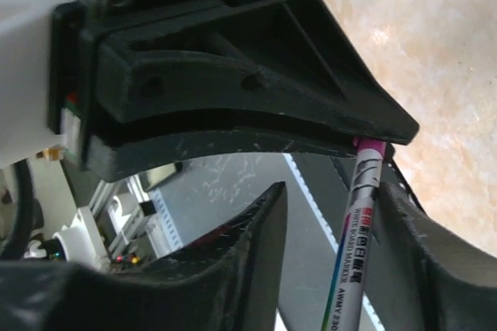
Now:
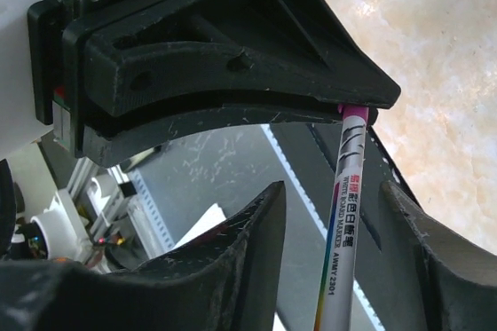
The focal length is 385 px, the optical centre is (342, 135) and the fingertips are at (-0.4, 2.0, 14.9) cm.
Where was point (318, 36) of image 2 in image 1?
[337, 68]
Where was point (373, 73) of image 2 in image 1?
[390, 107]
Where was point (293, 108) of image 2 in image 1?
[306, 138]
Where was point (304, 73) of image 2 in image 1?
[321, 99]
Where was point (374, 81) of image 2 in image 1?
[392, 115]
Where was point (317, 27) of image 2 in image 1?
[336, 60]
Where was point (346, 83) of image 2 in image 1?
[363, 114]
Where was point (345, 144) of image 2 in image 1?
[359, 176]
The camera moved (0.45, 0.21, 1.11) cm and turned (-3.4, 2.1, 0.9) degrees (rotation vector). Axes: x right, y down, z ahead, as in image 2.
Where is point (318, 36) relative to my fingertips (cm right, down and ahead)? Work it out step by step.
In image 1: (337, 68)
Lens distortion: small
Without the rotation = (337, 68) rotated by (3.4, -2.1, -0.9) degrees = (321, 44)
Disparity in y = 44 - 36 = 8 px, too small to triangulate
Depth by eye ≈ 16.9 cm
Right of the camera = (x - centre x) × depth / focal length = (318 - 342) × 16.9 / 385 = -1.1 cm
Down from the camera = (y - centre y) × depth / focal length = (36 - 135) × 16.9 / 385 = -4.3 cm
Offset = (right, down, depth) - fingertips = (-1.1, -4.3, 16.9) - (-0.4, 2.0, 14.9) = (-0.7, -6.3, 2.0) cm
Between the fingers? no
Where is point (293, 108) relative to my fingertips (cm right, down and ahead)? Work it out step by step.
In image 1: (306, 138)
Lens distortion: small
Without the rotation = (306, 138) rotated by (3.4, -2.1, -0.9) degrees = (292, 116)
Disparity in y = 116 - 108 = 8 px, too small to triangulate
Depth by eye ≈ 16.3 cm
Right of the camera = (x - centre x) × depth / focal length = (293 - 342) × 16.3 / 385 = -2.1 cm
Down from the camera = (y - centre y) × depth / focal length = (108 - 135) × 16.3 / 385 = -1.1 cm
Offset = (right, down, depth) - fingertips = (-2.1, -1.1, 16.3) - (-0.4, 2.0, 14.9) = (-1.7, -3.1, 1.4) cm
Between the fingers? no
